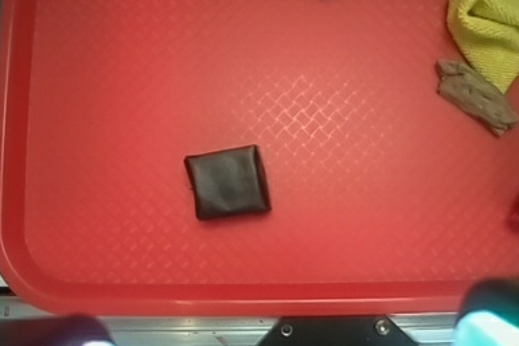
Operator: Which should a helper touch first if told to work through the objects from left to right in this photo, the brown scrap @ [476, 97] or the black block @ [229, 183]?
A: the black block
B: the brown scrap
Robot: A
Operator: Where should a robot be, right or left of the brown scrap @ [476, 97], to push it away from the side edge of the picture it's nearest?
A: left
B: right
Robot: B
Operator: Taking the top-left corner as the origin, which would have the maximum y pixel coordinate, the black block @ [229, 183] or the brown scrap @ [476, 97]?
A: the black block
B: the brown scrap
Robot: A
